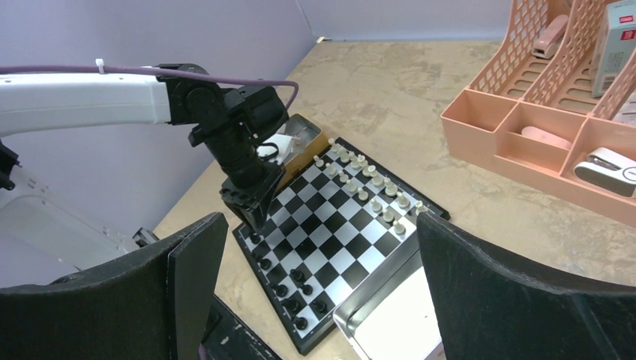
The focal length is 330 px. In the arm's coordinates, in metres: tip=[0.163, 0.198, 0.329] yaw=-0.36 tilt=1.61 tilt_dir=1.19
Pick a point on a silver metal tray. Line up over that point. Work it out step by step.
Silver metal tray: pixel (400, 337)
Where the gripper would land: below the image
Offset right in the image ≈ -0.041 m
Offset up in the image ≈ 0.036 m
Image right, in the arm's axes = (cos(yaw), sin(yaw)) = (cos(-0.36), sin(-0.36)) = (0.936, -0.352)
Image up, in the arm's axes = (-sin(yaw), cos(yaw)) = (0.352, 0.936)
Move = offset right × image right + offset up × image up = -0.041 × (0.936, -0.352) + 0.036 × (0.352, 0.936) = (-0.026, 0.048) m
Goal = tip + move = (0.163, 0.198) + (-0.026, 0.048) = (0.137, 0.246) m
Length of the move = √((-0.026)² + 0.048²) = 0.055 m
Lined up before moving (within 0.02 m)? 0.055 ≥ 0.02, so no
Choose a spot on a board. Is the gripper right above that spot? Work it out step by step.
Board: pixel (325, 238)
Where the gripper would land: below the image
Offset right in the image ≈ -0.135 m
Offset up in the image ≈ 0.194 m
Image right, in the arm's axes = (cos(yaw), sin(yaw)) = (cos(-0.36), sin(-0.36)) = (0.936, -0.352)
Image up, in the arm's axes = (-sin(yaw), cos(yaw)) = (0.352, 0.936)
Move = offset right × image right + offset up × image up = -0.135 × (0.936, -0.352) + 0.194 × (0.352, 0.936) = (-0.058, 0.229) m
Goal = tip + move = (0.163, 0.198) + (-0.058, 0.229) = (0.105, 0.427) m
Length of the move = √((-0.058)² + 0.229²) = 0.236 m
Lined up (within 0.02 m)? 0.236 ≥ 0.02, so no
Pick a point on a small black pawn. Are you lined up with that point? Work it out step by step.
Small black pawn: pixel (298, 320)
Where the gripper would land: below the image
Offset right in the image ≈ -0.173 m
Offset up in the image ≈ 0.067 m
Image right, in the arm's axes = (cos(yaw), sin(yaw)) = (cos(-0.36), sin(-0.36)) = (0.936, -0.352)
Image up, in the arm's axes = (-sin(yaw), cos(yaw)) = (0.352, 0.936)
Move = offset right × image right + offset up × image up = -0.173 × (0.936, -0.352) + 0.067 × (0.352, 0.936) = (-0.138, 0.124) m
Goal = tip + move = (0.163, 0.198) + (-0.138, 0.124) = (0.025, 0.322) m
Length of the move = √((-0.138)² + 0.124²) = 0.186 m
Lined up (within 0.02 m)? 0.186 ≥ 0.02, so no
